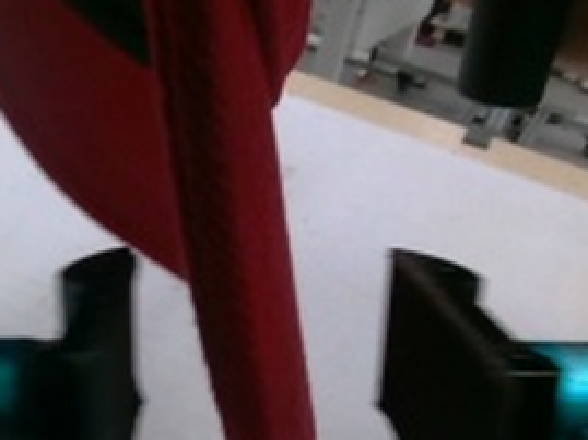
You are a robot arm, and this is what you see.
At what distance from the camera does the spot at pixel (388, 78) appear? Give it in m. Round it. Around 2.7m
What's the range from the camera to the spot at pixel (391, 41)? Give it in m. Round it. Around 2.7m
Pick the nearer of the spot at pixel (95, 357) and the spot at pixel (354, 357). The spot at pixel (95, 357)
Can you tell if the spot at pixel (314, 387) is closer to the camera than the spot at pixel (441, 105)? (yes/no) Yes
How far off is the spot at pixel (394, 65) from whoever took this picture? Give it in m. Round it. Around 2.7m
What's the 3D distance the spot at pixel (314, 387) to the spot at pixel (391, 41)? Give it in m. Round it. Around 2.5m
